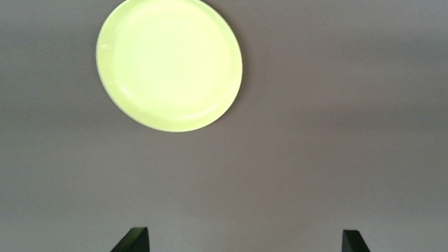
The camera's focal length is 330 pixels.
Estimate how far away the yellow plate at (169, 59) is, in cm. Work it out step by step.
True span ≈ 18.6 cm
Edge pixels: (96, 61), (241, 61)
Span in the image = 241 - 96 = 145 px
Depth = focal length × true span / span in the image = 330 × 18.6 / 145 = 42.3 cm
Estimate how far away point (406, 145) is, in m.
0.497
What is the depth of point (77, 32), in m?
0.417
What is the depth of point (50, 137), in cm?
47.4
